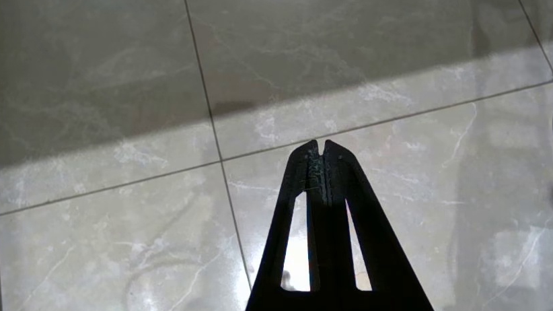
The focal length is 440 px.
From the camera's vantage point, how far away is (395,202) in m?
0.717

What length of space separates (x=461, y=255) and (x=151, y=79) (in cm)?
60.7

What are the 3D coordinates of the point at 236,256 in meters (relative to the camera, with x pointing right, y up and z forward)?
(-0.063, -0.159, 0.688)

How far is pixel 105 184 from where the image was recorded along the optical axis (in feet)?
2.402

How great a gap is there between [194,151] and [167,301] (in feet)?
0.812

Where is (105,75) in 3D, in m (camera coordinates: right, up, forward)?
(-0.306, 0.144, 0.804)

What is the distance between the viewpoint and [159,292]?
0.671 meters

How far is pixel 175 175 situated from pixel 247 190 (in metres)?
0.123

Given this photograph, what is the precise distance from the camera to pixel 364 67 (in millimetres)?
804

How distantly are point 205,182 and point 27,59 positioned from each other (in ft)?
1.342

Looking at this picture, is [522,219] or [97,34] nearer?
[522,219]

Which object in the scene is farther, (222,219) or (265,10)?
(265,10)

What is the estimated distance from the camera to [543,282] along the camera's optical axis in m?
0.668

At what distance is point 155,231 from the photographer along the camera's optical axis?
2.309 feet

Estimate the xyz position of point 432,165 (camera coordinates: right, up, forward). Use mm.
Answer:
(264, -18, 738)

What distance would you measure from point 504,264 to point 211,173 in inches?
19.41

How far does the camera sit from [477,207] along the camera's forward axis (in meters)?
0.712

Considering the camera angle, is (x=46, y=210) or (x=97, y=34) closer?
(x=46, y=210)

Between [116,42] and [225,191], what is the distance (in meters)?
0.357

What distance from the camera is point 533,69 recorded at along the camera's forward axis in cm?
79.7

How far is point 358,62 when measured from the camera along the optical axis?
0.809 m
